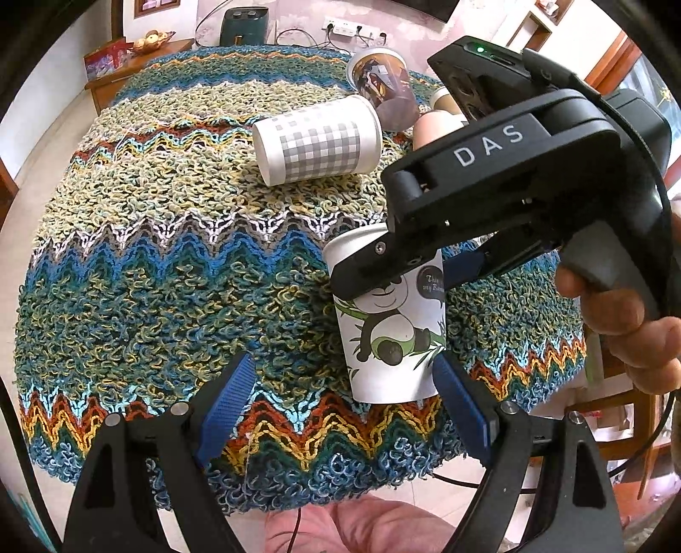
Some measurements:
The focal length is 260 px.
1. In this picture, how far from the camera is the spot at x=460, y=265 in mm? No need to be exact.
145
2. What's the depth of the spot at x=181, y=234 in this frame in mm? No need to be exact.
164
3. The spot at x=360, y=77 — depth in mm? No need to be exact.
253
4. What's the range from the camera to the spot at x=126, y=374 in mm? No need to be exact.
118
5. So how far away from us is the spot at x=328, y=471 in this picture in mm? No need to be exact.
128
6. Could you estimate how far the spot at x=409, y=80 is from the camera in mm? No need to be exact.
242
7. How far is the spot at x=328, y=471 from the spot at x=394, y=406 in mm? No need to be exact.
62
